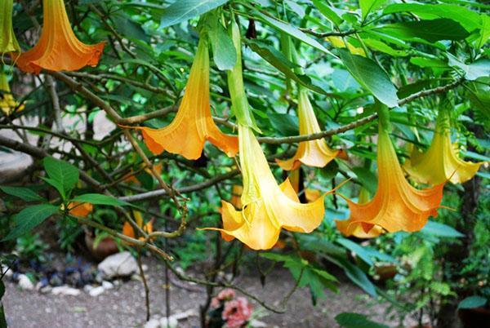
depth of the drooping blossom at (x=192, y=118)
Answer in metres. Tell me briefly.
1.175 meters.
What's the drooping blossom at (x=192, y=118)'s width? Answer in metres. Tell me briefly.
Close to 0.141 meters.
For a 0.28 meters opening, is the trumpet-shaped flower at (x=265, y=202) narrow enough?
yes
The drooping blossom at (x=192, y=118) to the trumpet-shaped flower at (x=265, y=202), how far? Answer in metres. Tell me briefly.
Close to 0.159 meters.
